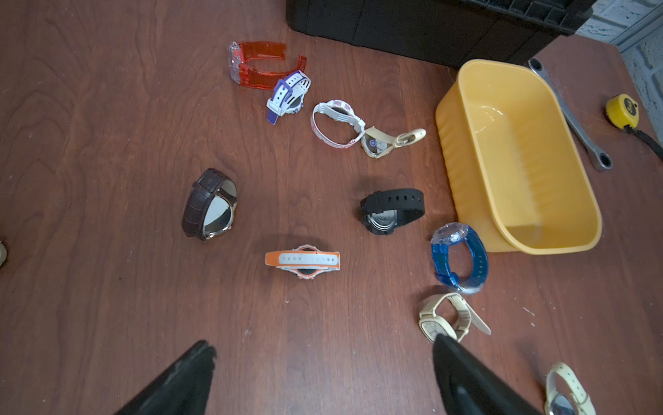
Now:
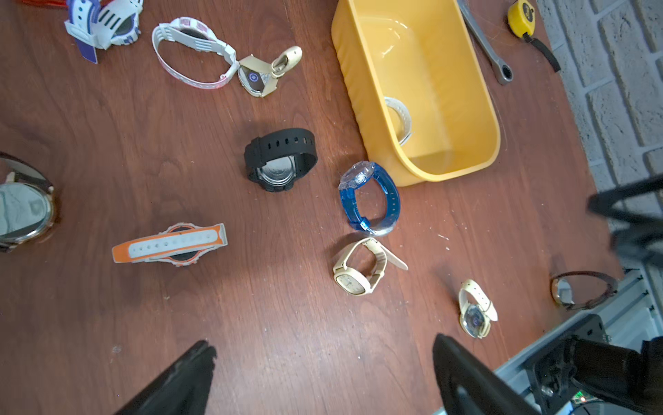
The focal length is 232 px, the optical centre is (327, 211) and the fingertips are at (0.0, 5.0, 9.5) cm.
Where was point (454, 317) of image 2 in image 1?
[538, 402]
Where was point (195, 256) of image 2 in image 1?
[314, 273]
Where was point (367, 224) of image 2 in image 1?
[456, 280]
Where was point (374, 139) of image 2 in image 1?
[469, 205]
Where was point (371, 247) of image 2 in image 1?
[455, 303]
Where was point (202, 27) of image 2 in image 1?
[347, 107]
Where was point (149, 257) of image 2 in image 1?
[285, 266]
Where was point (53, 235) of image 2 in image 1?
[226, 235]
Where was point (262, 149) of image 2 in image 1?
[382, 200]
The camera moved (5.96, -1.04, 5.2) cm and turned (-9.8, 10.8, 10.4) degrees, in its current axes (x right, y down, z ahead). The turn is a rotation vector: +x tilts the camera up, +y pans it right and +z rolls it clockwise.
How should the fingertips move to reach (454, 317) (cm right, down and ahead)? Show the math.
Same point in image 1: (538, 402)
Lens distortion: small
With the camera's turn undone = (538, 402) rotated by (9.8, -10.8, -10.4) degrees = (475, 296)
Disparity in x = 475 - 454 = 21 px
Pixels from centre = 475 - 327 = 148 px
Depth = (focal length * move right - pixels from centre * move ahead) / disparity = (232 * 5.96 - 148 * 5.2) / 21 = (1382.72 - 769.6) / 21 = 613.12 / 21 = 29.2 cm
Right of the camera ≈ 16.0 cm
Down from the camera ≈ 12.6 cm
Offset = (right, down, depth) - fingertips = (16.0, 12.6, 29.2) - (0.0, 5.0, 9.5) = (16.0, 7.6, 19.7) cm
If I closed now, would that point be between the fingertips? no
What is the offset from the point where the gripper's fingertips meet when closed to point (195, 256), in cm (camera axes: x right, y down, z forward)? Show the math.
Same point in image 1: (314, 273)
Lens distortion: small
With the camera's turn undone = (314, 273) rotated by (9.8, -10.8, -10.4) degrees = (278, 238)
Disparity in x = 278 - 195 = 83 px
Pixels from centre = 278 - 327 = -49 px
Depth = (focal length * move right - pixels from centre * move ahead) / disparity = (232 * 5.96 - (-49) * 5.2) / 83 = (1382.72 - (-254.8)) / 83 = 1637.52 / 83 = 19.7 cm
Right of the camera ≈ -11.2 cm
Down from the camera ≈ 3.6 cm
Offset = (right, down, depth) - fingertips = (-11.2, 3.6, 19.7) - (0.0, 5.0, 9.5) = (-11.2, -1.4, 10.2) cm
If I closed now, would that point be between the fingertips? no
